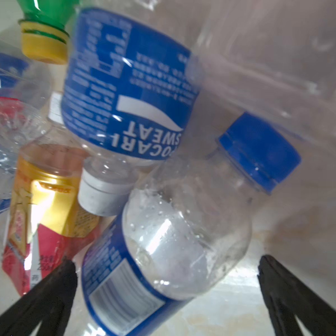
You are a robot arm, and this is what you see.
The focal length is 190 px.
- Left or right of the claw is the blue cap at pixel (260,152)?
- The side of the gripper that the blue cap at pixel (260,152) is on is the right.
